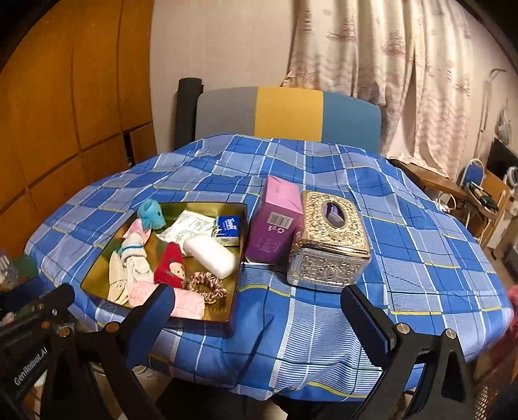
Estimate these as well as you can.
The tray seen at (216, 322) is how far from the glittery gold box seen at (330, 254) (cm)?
About 17.3 cm.
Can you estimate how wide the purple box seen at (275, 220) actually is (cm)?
About 6.4 cm.
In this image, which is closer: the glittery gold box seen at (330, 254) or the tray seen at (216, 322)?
The tray.
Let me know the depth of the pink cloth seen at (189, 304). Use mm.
About 246 mm.
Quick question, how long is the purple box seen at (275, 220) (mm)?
About 151 mm.
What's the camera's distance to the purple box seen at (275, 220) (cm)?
About 29.5 cm.
